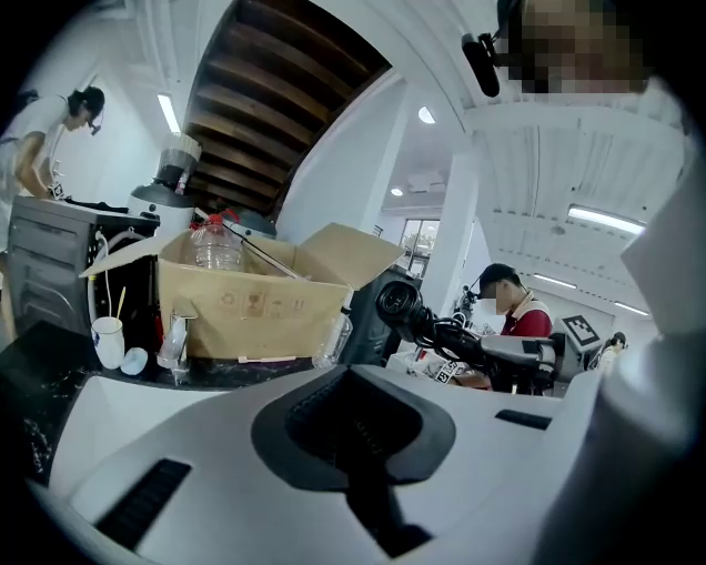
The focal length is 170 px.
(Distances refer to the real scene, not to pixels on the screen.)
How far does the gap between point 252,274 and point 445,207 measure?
1605 millimetres

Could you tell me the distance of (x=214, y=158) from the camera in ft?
3.872

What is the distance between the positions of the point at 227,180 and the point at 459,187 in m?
2.402

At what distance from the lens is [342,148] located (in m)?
1.167

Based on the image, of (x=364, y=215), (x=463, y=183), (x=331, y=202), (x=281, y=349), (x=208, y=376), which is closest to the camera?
(x=208, y=376)

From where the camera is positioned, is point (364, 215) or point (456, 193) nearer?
point (364, 215)

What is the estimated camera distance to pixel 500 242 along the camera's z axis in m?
2.910

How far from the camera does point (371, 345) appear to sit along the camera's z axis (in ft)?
3.873

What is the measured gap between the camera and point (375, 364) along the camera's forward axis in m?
1.296

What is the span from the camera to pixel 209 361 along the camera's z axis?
343mm

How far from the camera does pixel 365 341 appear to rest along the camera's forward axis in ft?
3.696

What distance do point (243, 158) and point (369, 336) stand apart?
207.5cm

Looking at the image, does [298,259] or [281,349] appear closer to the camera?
[281,349]

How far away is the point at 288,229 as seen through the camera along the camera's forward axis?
1.653 m

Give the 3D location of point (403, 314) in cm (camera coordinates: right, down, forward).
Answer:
(7.8, 5.0, 25.0)

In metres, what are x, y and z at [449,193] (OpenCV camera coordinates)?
(0.893, -0.825, 1.328)

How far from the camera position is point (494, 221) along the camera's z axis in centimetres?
232.9

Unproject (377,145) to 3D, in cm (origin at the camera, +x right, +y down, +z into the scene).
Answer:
(15.2, -82.6, 84.1)

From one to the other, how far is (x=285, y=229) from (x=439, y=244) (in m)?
1.550

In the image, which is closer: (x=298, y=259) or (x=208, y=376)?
(x=208, y=376)

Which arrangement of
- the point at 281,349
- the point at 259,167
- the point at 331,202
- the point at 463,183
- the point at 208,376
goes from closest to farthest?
the point at 208,376
the point at 281,349
the point at 331,202
the point at 463,183
the point at 259,167

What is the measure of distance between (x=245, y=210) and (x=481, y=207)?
299.8cm

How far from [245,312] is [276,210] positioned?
214.4 cm
